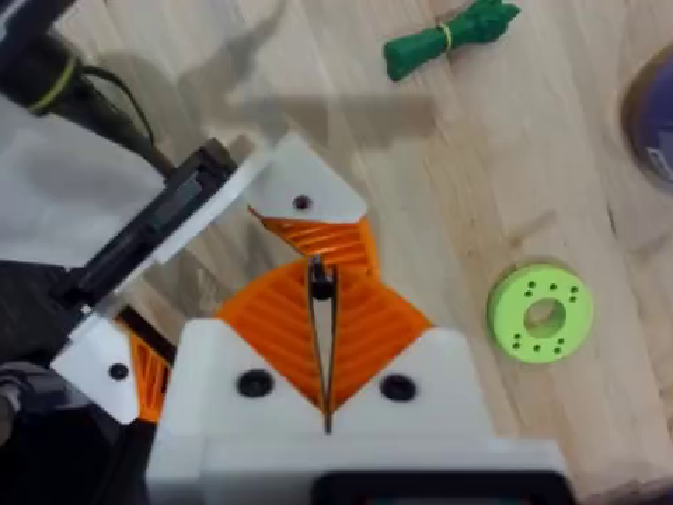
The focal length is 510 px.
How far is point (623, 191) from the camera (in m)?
0.439
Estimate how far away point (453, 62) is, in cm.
40.6
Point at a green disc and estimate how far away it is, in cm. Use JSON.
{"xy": [540, 338], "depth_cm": 44.7}
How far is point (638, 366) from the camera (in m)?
0.482
